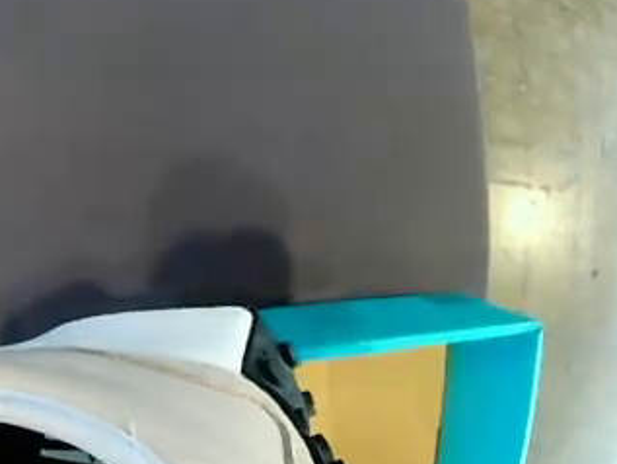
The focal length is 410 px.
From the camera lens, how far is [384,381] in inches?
15.25

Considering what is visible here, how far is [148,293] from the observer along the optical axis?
354 mm

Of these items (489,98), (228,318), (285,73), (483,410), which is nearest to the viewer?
(228,318)

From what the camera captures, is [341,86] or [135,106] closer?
[135,106]

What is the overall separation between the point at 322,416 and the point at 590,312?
1.52m

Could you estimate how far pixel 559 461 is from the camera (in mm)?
1401

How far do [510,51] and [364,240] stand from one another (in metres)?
1.31

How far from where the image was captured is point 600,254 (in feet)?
4.50

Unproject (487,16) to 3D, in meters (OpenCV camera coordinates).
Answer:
(0.621, -0.823, 1.251)

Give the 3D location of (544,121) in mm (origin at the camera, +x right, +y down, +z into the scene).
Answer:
(843, -450, 1300)

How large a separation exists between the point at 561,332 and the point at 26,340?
64.95 inches

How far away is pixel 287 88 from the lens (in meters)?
0.37

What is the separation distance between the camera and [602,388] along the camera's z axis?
1.42 meters

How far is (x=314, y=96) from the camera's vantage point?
0.37 meters

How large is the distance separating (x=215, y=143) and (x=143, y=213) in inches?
3.52

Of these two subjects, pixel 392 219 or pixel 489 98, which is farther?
pixel 489 98

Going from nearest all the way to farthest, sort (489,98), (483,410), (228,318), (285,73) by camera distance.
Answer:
(228,318)
(483,410)
(285,73)
(489,98)

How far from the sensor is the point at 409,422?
0.39 meters

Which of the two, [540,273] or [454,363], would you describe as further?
[540,273]

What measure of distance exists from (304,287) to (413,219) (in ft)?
0.41

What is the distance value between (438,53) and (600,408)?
1874mm

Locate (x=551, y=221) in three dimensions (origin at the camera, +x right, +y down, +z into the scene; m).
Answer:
(0.878, -0.081, 1.315)

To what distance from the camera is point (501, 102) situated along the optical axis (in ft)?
4.16
